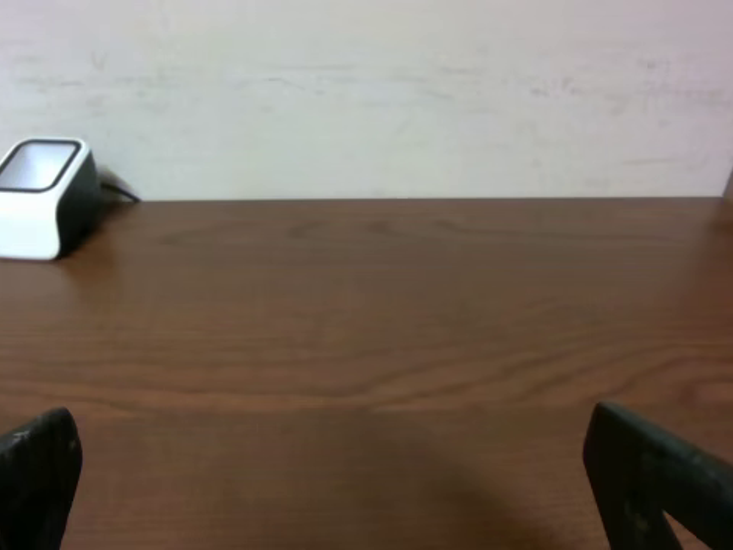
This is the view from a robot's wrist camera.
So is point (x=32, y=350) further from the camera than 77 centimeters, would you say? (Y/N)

N

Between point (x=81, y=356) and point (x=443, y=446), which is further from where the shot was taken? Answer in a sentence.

Point (x=81, y=356), it's more distant.

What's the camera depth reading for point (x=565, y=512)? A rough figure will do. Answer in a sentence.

It's 26 centimeters away.

